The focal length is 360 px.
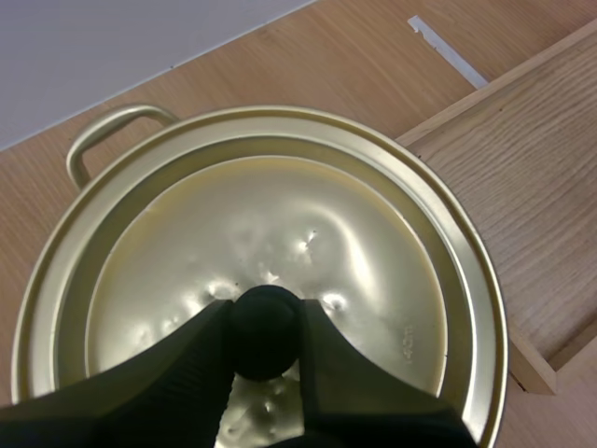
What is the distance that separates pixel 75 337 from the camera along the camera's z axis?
0.139m

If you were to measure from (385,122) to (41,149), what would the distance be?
0.238 metres

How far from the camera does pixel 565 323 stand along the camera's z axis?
0.207 m

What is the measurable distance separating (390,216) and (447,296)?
0.130 feet

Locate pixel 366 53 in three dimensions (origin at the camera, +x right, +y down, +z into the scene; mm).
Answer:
(48, -133, 283)

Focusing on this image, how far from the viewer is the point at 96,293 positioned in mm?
143

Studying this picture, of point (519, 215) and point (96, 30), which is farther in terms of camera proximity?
point (96, 30)

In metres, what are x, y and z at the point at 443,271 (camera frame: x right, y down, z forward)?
(0.056, 0.020, 0.147)

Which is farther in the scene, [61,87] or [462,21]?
[462,21]

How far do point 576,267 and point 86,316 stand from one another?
263 mm

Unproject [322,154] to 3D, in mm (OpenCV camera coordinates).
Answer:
(7, -30, 158)

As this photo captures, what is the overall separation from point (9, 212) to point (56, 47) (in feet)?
0.442

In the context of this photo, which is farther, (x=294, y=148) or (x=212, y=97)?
(x=212, y=97)

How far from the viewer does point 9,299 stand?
0.209 m

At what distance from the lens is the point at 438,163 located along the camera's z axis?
24.0cm

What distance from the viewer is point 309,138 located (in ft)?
0.518

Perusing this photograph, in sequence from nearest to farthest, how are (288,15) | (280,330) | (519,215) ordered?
(280,330)
(519,215)
(288,15)

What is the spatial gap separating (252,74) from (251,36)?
0.122ft

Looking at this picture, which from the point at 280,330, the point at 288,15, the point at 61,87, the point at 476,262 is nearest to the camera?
the point at 280,330

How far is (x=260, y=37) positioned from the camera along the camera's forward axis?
284 mm

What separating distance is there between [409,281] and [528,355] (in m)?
0.094

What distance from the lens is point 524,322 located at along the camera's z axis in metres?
0.206

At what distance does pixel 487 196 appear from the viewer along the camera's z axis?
0.766 feet
